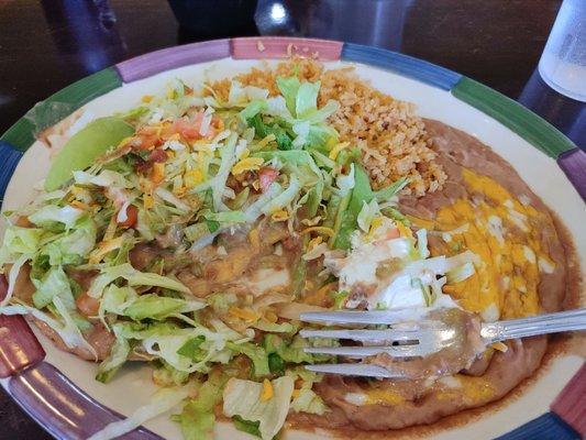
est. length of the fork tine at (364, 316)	2.0 inches
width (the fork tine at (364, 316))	0.2 inches
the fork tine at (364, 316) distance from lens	13.1 inches
